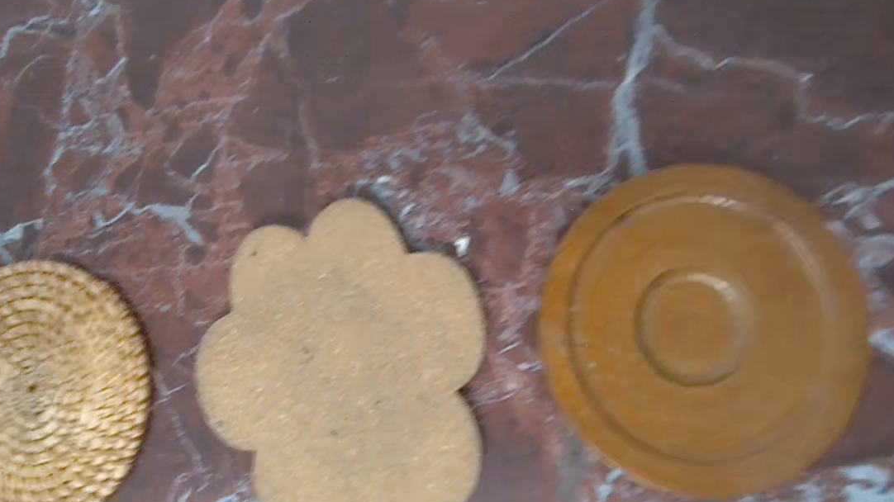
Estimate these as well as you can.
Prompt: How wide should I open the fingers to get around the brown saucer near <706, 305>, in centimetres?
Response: roughly 10.7 centimetres

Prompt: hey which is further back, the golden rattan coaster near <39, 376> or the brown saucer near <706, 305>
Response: My answer is the golden rattan coaster.

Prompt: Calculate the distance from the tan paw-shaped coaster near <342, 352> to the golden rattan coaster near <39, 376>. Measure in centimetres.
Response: 13.5 centimetres

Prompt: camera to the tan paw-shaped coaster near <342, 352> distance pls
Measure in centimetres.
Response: About 22.0 centimetres from the camera.

